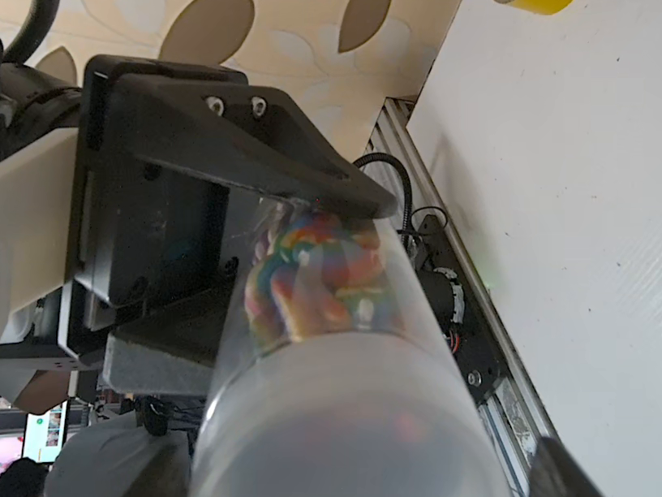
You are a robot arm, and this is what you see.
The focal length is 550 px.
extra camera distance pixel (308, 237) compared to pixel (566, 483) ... 1.9 inches
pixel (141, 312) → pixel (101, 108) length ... 2.6 inches
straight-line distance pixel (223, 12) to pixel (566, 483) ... 25.8 inches
